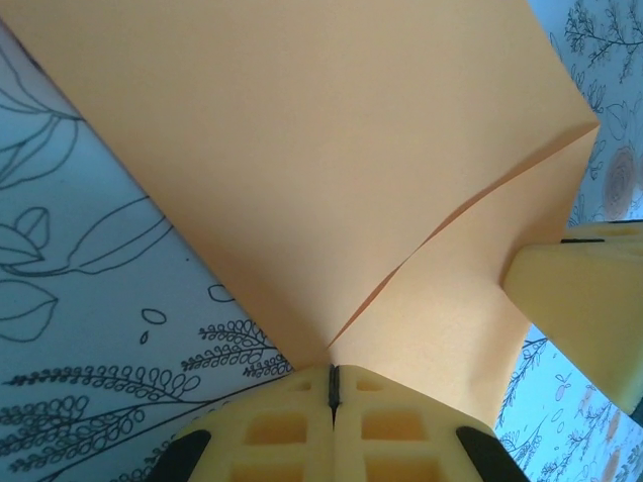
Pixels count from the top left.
Camera distance of the point at (239, 226)? -> 0.075 m.
So how far is the point at (239, 226) from the point at (230, 429)? -> 0.036 m.
Please verify whether the lens is less than 0.2 m from the point at (273, 256). Return a boolean. -> True
What depth would a depth sensor at the camera report for the point at (230, 429)? -> 0.066 m.
